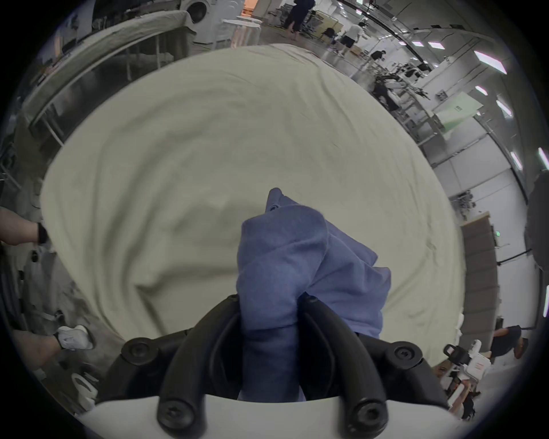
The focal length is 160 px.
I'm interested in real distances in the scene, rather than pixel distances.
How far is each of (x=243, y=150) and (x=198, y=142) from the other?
0.198 ft

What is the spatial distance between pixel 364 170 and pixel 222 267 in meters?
0.308

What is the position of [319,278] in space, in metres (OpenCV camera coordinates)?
(0.034, 0.045, 0.116)

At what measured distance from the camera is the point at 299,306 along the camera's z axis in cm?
8.8

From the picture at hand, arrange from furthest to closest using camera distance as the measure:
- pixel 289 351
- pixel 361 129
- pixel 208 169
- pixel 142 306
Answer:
pixel 361 129 > pixel 208 169 > pixel 142 306 > pixel 289 351

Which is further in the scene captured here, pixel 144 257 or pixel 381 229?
pixel 381 229

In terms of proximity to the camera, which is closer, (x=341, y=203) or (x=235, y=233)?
(x=235, y=233)

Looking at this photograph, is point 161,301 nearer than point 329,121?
Yes

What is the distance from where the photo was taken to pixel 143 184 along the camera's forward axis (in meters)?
0.136

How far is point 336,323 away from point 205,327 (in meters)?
0.064

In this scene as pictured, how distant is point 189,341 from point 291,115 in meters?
0.332

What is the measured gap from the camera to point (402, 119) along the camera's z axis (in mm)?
2578

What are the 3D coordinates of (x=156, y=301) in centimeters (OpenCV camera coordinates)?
(-11.0, 7.6, 11.3)

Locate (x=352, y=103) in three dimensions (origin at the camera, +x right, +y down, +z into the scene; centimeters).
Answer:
(26.1, -39.2, 41.4)

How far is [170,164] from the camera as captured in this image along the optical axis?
154 mm

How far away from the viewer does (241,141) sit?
0.655 ft

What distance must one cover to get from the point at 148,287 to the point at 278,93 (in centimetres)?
39.1

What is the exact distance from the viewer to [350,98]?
43.5cm

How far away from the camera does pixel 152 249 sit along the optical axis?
0.409 feet

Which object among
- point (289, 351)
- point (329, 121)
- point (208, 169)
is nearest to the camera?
point (289, 351)

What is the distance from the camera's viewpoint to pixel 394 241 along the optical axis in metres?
0.260

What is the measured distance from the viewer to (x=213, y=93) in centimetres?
21.4

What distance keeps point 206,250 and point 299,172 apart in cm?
15.6
